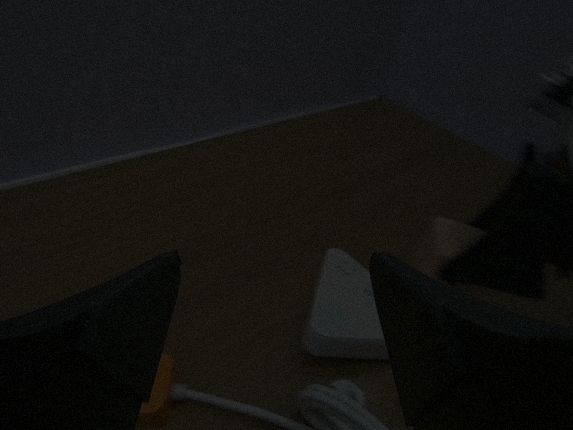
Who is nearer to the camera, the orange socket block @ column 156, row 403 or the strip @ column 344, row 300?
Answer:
The orange socket block
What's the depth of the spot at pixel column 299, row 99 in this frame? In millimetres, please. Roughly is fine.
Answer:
752 mm
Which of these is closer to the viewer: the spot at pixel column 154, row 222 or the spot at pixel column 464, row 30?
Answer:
The spot at pixel column 154, row 222
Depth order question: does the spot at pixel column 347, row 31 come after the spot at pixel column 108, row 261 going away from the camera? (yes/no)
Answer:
Yes
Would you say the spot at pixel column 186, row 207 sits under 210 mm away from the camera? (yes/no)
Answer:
No
